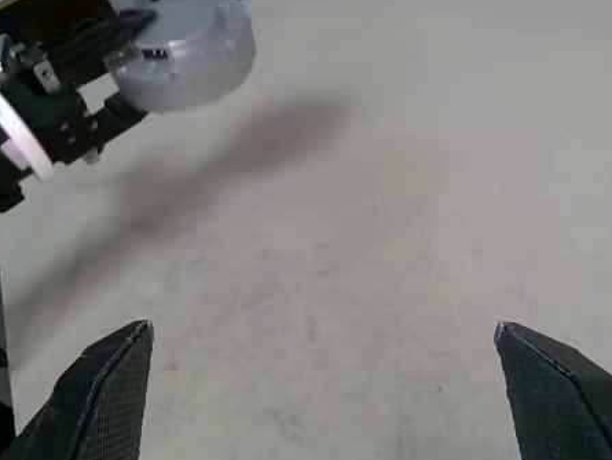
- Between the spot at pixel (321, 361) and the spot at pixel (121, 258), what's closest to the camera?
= spot at pixel (321, 361)
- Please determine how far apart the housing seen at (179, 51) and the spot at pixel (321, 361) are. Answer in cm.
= 16.5
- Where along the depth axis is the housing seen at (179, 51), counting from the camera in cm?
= 27.3
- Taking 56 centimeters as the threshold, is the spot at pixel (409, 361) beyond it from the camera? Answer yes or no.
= no
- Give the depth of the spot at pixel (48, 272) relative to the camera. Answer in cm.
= 36.0
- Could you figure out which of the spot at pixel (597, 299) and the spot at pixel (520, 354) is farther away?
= spot at pixel (597, 299)
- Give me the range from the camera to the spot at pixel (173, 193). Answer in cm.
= 38.9
